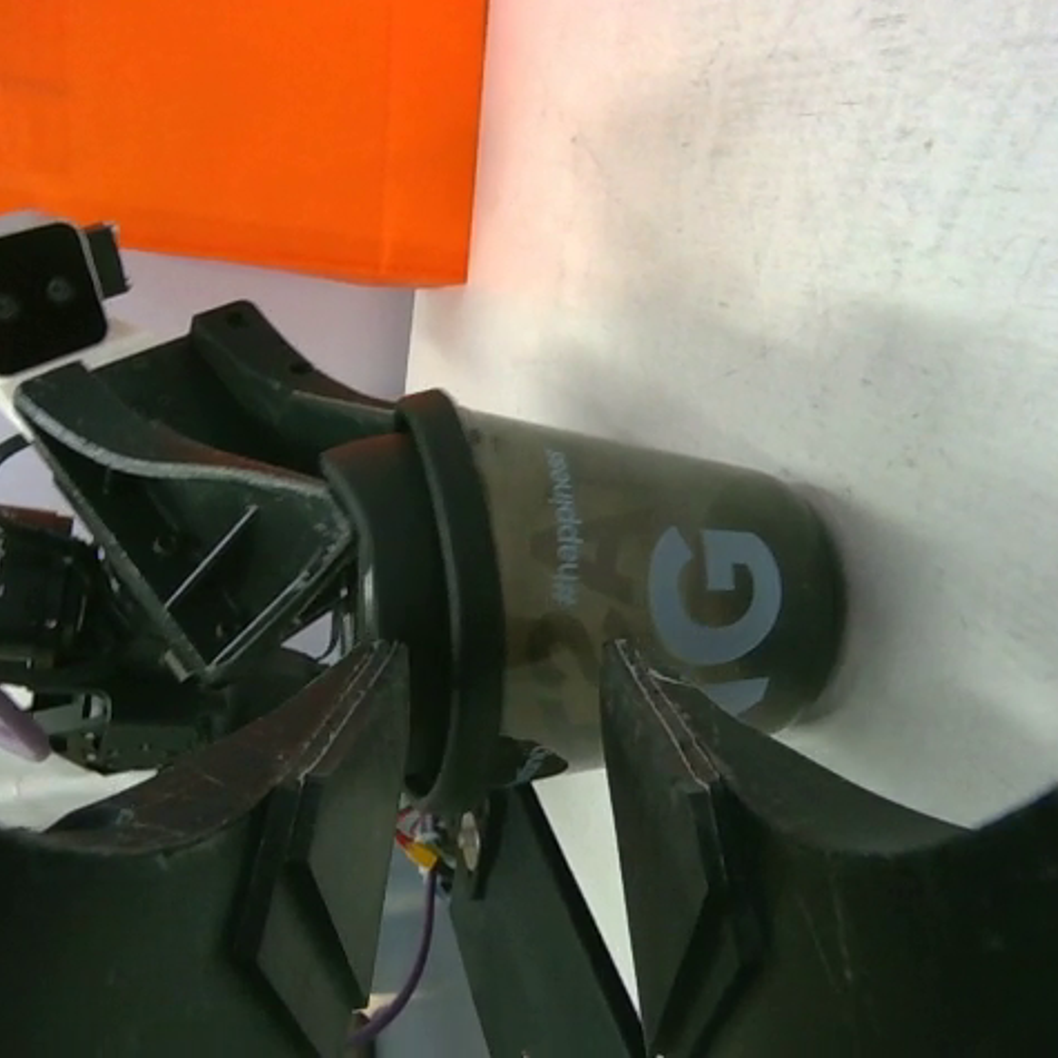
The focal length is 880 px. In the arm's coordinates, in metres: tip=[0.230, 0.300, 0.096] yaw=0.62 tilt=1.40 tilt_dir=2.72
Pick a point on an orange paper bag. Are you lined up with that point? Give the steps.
Orange paper bag: at (281, 128)
Going straight down, the gripper lands at: (915, 635)
Gap right in the picture ≈ -0.312 m
Gap up in the picture ≈ 0.278 m
Picture right, in the arm's axes = (cos(yaw), sin(yaw)) = (cos(0.62), sin(0.62)) = (0.814, 0.581)
Picture up, in the arm's axes = (-sin(yaw), cos(yaw)) = (-0.581, 0.814)
Move = gap right * picture right + gap up * picture up = -0.312 * (0.814, 0.581) + 0.278 * (-0.581, 0.814) = (-0.415, 0.045) m
Goal = tip + move = (0.230, 0.300) + (-0.415, 0.045) = (-0.185, 0.345) m
Length of the move = sqrt((-0.415)^2 + 0.045^2) = 0.417 m
Lined up (within 0.02 m)? 0.417 >= 0.02, so no
